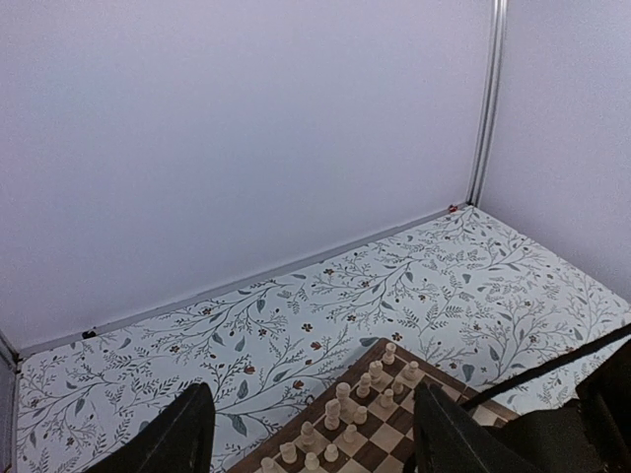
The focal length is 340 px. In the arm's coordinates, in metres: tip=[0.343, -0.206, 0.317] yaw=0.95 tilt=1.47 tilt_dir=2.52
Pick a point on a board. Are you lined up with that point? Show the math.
Board: pixel (382, 447)
Spot straight below the gripper: below the picture
Error right in the picture ≈ 0.079 m
Error up in the picture ≈ 0.094 m
Picture right, in the arm's axes = (cos(yaw), sin(yaw)) = (cos(0.95), sin(0.95)) = (0.582, 0.813)
Picture up, in the arm's axes = (-sin(yaw), cos(yaw)) = (-0.813, 0.582)
Move = error right · picture right + error up · picture up = 0.079 · (0.582, 0.813) + 0.094 · (-0.813, 0.582) = (-0.030, 0.119) m
Target = tip + move = (0.343, -0.206) + (-0.030, 0.119) = (0.313, -0.087) m
Distance to move = √((-0.030)² + 0.119²) = 0.123 m
Lined up (within 0.02 m)? 0.123 ≥ 0.02, so no
